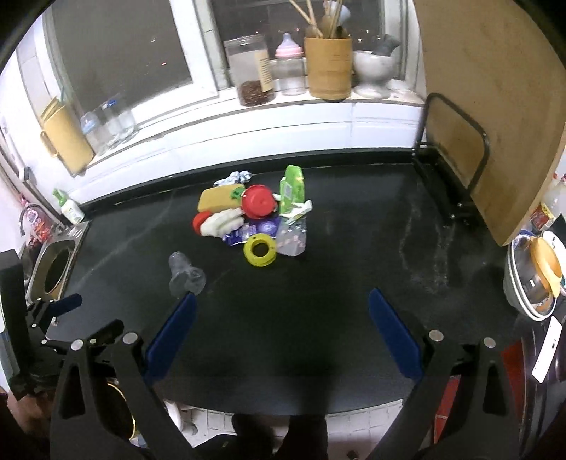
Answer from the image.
pixel <315, 149> camera distance: 49.9cm
measured depth of pixel <397, 193>: 44.3cm
pixel <426, 279> distance from pixel <397, 193>: 21.0cm
pixel <131, 178> depth estimate: 52.6cm
farther from lens, pixel <426, 279> or pixel <155, 268>: Pixel <155, 268>
deeper object, pixel <387, 205> vs pixel <421, 240>: Pixel <387, 205>
line length pixel <387, 205> to pixel <421, 240>: 10.6cm
measured distance pixel <155, 268> to pixel <131, 178>: 32.5cm
